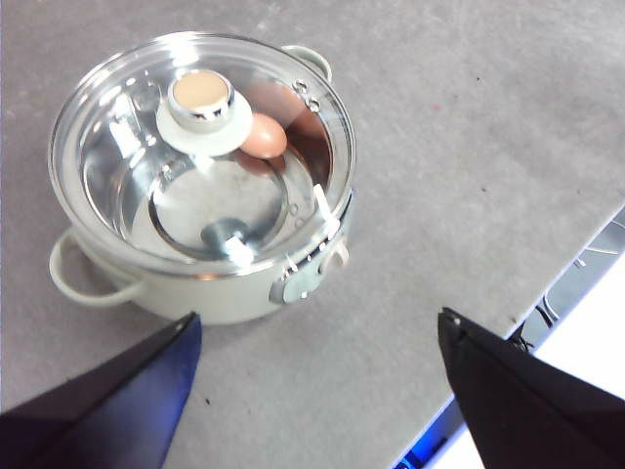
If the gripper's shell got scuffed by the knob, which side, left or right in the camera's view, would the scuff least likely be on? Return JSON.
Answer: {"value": "right"}
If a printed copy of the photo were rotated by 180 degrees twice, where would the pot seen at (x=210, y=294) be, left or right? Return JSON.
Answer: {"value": "left"}
